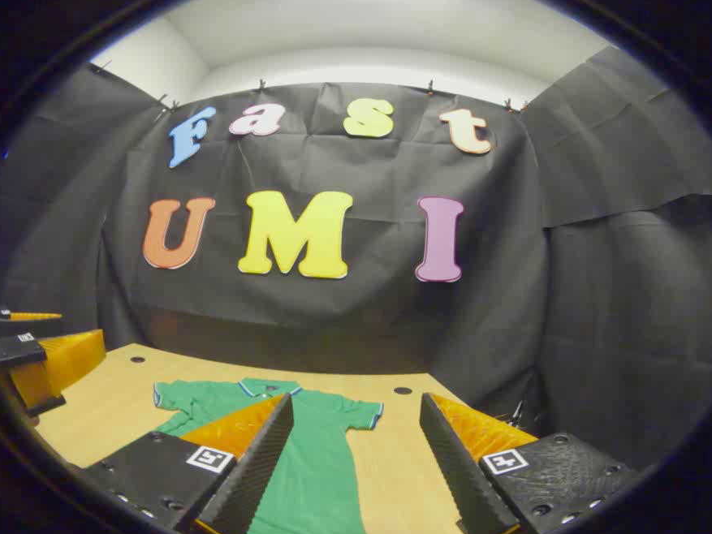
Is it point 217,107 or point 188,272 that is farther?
point 217,107

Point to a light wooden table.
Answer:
(400,480)

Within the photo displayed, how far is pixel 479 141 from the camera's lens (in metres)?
0.860

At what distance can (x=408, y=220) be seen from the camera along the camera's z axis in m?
0.812

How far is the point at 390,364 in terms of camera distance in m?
0.810

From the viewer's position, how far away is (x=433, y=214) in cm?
80.2

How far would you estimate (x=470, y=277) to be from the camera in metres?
0.801

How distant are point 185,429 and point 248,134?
1.110 metres

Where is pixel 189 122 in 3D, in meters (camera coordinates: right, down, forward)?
(-0.792, -0.799, 0.855)

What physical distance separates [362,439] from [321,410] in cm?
14.3

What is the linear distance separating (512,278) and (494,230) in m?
0.205

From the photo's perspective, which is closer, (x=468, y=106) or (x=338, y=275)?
(x=338, y=275)

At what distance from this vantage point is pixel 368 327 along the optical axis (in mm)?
787

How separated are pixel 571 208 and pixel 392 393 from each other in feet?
2.975

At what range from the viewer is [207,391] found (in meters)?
0.513

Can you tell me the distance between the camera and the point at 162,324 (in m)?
0.720

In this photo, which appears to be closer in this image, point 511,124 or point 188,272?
point 188,272

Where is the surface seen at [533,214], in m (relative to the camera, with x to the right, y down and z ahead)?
(0.662, -0.236, 0.791)
